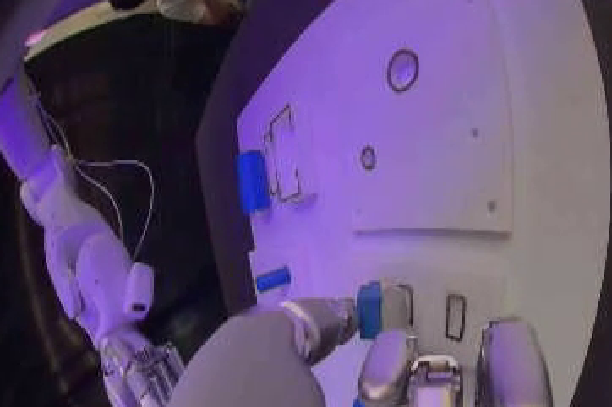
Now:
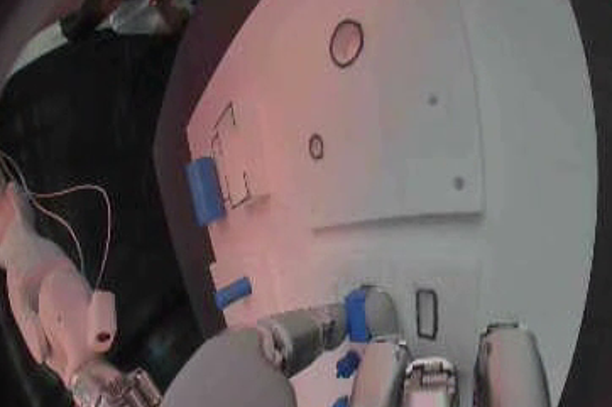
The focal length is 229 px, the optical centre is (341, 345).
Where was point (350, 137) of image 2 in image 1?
[399, 154]
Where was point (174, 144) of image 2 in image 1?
[222, 133]
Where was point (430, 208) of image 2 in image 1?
[465, 225]
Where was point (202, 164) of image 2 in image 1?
[250, 157]
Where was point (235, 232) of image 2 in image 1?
[278, 224]
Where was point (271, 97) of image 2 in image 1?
[327, 105]
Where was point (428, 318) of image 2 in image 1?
[456, 321]
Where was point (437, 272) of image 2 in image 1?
[467, 282]
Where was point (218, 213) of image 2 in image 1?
[263, 204]
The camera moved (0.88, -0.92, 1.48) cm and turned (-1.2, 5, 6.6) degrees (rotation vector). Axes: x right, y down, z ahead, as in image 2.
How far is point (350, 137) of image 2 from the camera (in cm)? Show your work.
In image 1: (399, 154)
Lens distortion: too large to triangulate
Depth ≈ 10.2 cm
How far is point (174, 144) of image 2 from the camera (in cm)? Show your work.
In image 1: (222, 133)
Lens distortion: too large to triangulate
Depth ≈ 27.4 cm
